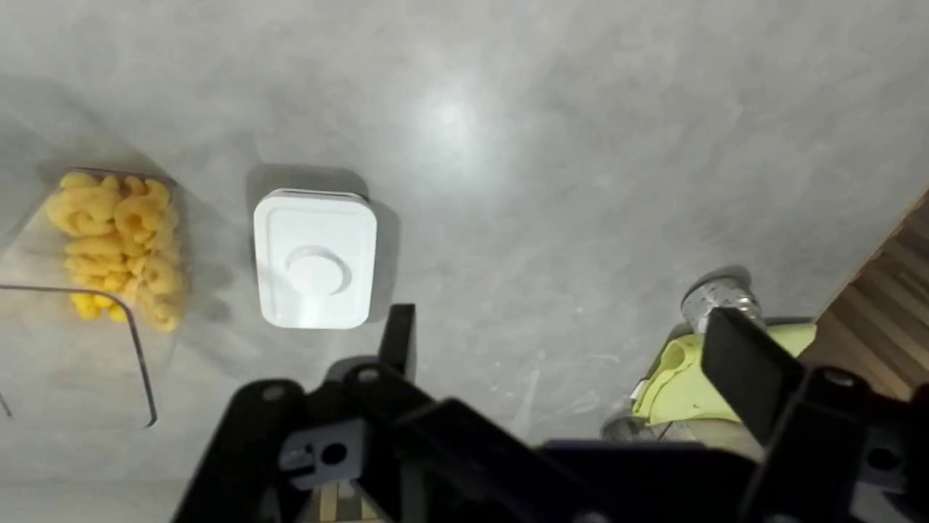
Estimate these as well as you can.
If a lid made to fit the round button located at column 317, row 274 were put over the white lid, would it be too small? yes
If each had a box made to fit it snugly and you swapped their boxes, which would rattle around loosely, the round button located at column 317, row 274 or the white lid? the round button
